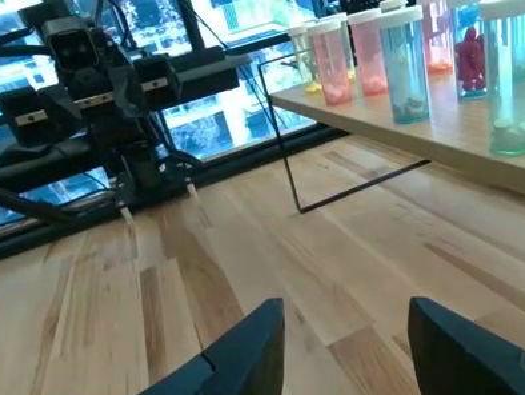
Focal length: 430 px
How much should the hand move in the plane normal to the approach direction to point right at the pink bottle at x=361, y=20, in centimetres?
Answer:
right: 2.6 / up: 9.7
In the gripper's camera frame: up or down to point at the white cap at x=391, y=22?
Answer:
up
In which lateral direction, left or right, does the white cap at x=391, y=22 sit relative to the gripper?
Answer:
right
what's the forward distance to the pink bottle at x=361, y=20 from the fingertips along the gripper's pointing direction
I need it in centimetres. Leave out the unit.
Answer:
27.0
